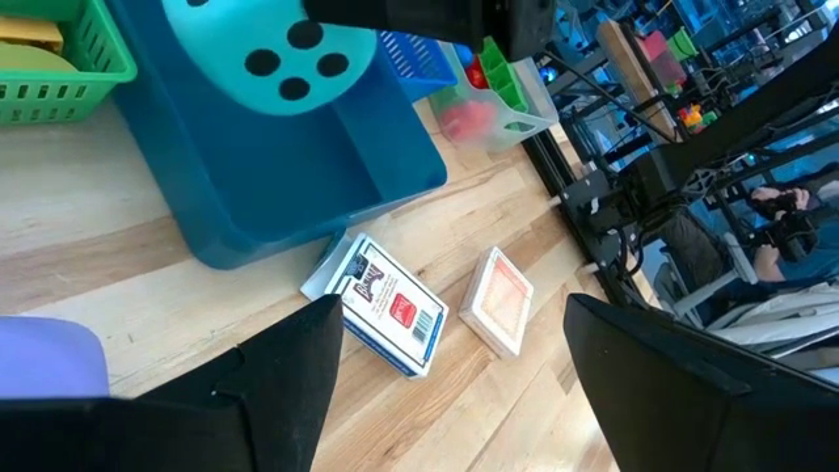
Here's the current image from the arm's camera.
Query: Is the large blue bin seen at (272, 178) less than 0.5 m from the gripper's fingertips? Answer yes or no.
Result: yes
